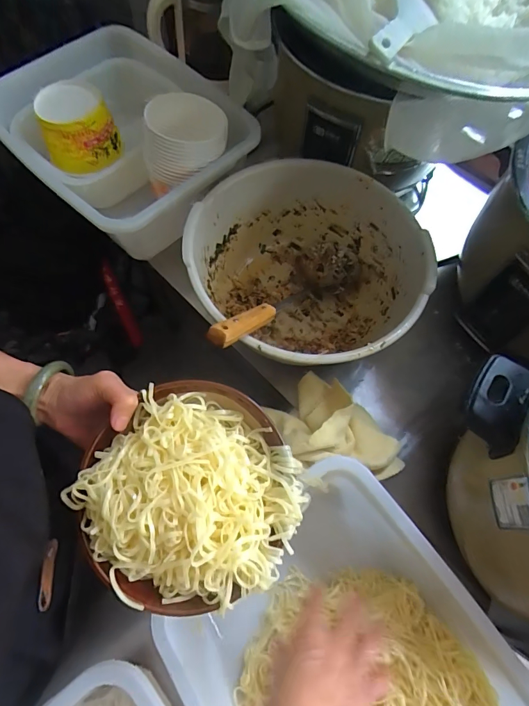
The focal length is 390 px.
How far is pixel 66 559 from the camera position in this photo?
384mm

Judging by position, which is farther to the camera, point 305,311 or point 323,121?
point 305,311

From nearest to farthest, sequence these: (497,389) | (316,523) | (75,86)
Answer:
(497,389)
(316,523)
(75,86)

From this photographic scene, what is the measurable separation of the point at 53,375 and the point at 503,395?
1.460 feet

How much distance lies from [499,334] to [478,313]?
0.041 metres

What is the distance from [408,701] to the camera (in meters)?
0.373

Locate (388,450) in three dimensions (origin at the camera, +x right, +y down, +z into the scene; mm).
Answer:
(161, 126, 508)

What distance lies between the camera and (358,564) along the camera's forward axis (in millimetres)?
477

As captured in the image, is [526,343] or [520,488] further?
[526,343]

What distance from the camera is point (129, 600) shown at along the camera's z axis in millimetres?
308

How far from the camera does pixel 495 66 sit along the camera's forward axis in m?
0.418

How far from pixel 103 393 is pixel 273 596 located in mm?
316

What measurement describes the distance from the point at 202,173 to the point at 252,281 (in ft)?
0.580

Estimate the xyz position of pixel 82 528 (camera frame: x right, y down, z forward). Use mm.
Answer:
(-146, 141, 313)

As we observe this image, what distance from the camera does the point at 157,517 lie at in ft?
0.996

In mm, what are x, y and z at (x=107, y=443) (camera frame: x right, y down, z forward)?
(-140, 80, 348)

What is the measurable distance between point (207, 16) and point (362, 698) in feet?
3.170

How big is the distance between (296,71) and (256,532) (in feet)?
2.338

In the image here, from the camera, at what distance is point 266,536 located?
31.8 cm

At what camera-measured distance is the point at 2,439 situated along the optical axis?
251 mm

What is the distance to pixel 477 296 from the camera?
0.571 metres

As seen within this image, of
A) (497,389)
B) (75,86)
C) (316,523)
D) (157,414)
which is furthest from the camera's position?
(75,86)

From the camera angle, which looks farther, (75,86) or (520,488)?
(75,86)
